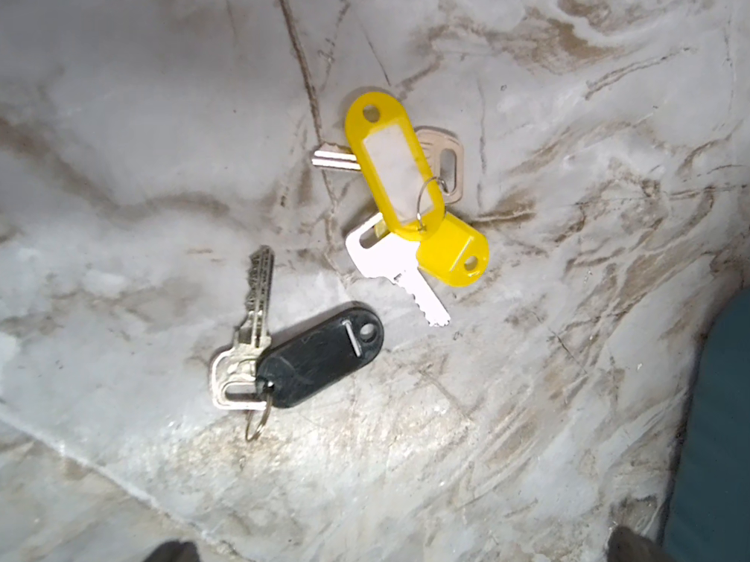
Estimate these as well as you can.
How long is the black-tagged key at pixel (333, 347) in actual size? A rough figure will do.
2 inches
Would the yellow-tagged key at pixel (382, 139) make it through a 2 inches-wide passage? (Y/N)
Y
